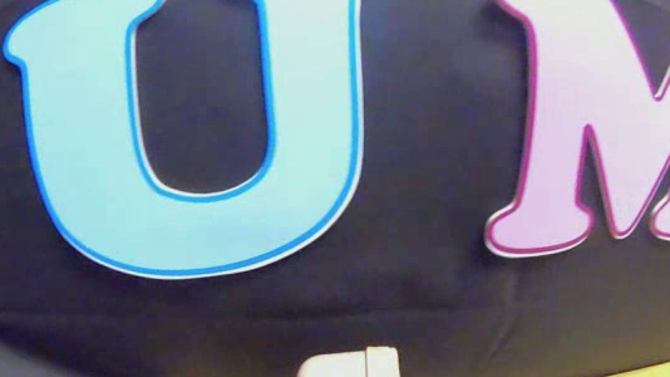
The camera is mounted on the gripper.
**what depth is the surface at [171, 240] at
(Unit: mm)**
361 mm

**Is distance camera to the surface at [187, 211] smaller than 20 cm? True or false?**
false

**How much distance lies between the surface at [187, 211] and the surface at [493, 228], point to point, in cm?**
28.7 cm

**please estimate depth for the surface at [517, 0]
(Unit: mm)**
293 mm

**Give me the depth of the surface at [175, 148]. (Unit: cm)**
33.6 cm

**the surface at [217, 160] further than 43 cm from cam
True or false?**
false

